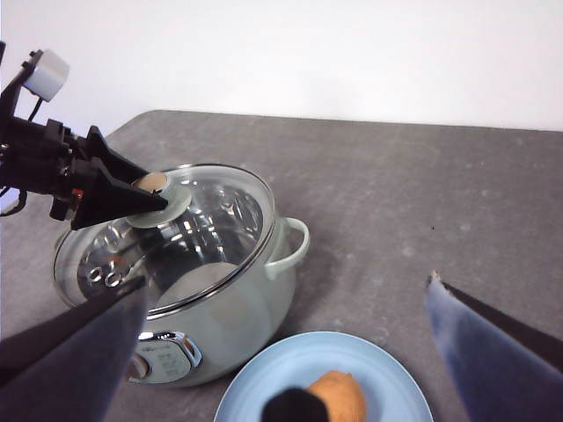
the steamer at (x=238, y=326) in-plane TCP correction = Left: 5 centimetres and down: 17 centimetres
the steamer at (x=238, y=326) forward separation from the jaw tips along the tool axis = 21 centimetres
